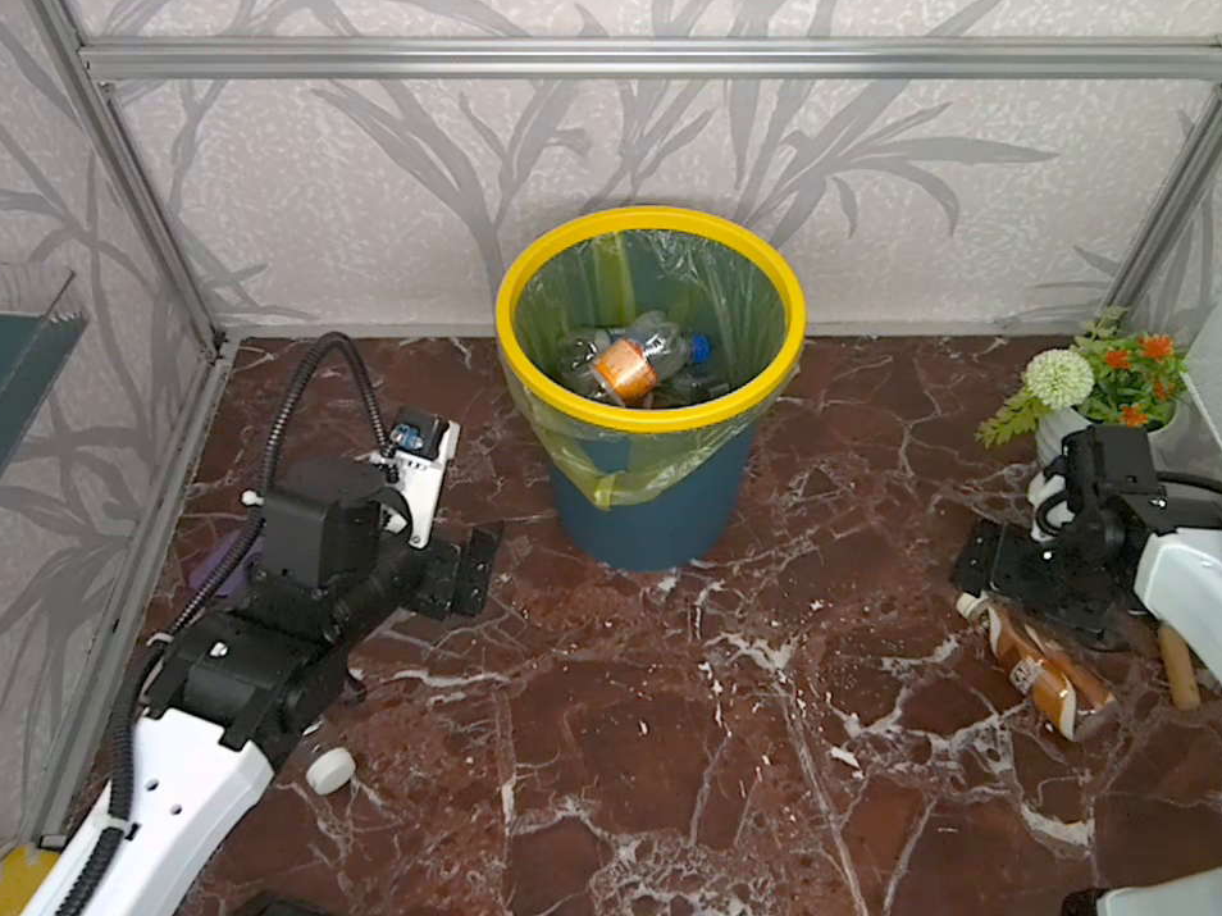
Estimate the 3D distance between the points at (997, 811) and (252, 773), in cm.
66.7
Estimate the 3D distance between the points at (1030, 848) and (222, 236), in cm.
109.5
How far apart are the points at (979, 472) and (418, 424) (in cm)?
72.5
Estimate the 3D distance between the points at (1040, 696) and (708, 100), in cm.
69.8
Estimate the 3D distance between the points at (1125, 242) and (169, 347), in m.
1.221
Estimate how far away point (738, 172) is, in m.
1.112
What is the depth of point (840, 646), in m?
0.959
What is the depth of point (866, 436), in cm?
114.4
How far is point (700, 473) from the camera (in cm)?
80.7
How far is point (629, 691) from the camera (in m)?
0.929
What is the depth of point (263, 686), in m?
0.499
